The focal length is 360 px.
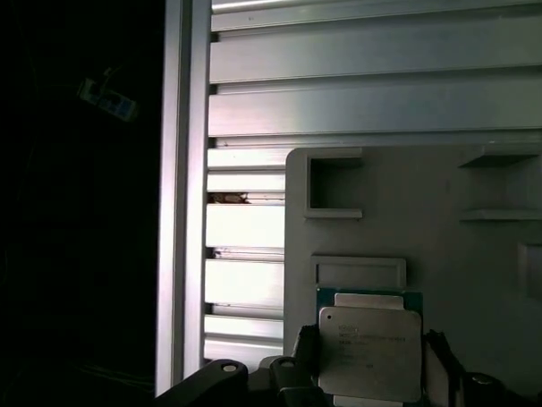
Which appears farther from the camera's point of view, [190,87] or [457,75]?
[190,87]

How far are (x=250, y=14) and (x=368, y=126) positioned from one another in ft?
0.377

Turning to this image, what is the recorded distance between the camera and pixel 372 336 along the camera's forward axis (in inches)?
5.58

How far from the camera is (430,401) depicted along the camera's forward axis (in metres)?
0.125

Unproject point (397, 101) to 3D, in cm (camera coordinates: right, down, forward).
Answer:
(8.1, -6.5, 22.8)

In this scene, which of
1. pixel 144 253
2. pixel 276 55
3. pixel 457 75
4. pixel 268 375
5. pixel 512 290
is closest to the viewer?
pixel 268 375

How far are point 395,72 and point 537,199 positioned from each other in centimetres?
11.0

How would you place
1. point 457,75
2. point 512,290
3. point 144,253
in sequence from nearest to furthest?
point 512,290 → point 457,75 → point 144,253

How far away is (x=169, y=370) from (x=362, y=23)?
268 mm

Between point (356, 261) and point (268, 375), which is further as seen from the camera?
point (356, 261)

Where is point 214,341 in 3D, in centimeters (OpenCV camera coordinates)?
(-3.9, 9.4, 24.1)

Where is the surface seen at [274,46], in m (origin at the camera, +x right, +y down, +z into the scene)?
(0.002, -0.108, 0.246)

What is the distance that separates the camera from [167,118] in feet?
0.825

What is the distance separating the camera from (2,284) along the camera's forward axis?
0.998 meters

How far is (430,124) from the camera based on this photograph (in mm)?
224

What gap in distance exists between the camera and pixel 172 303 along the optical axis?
24.4cm

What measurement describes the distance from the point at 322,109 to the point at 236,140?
6.2 cm

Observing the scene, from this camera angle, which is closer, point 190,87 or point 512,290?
point 512,290

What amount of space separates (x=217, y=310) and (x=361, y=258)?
105 millimetres

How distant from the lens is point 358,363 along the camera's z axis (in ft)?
0.460

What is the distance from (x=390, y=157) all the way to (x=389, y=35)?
0.270 feet

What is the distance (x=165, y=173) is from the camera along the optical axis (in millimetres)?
249

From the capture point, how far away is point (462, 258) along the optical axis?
206 millimetres
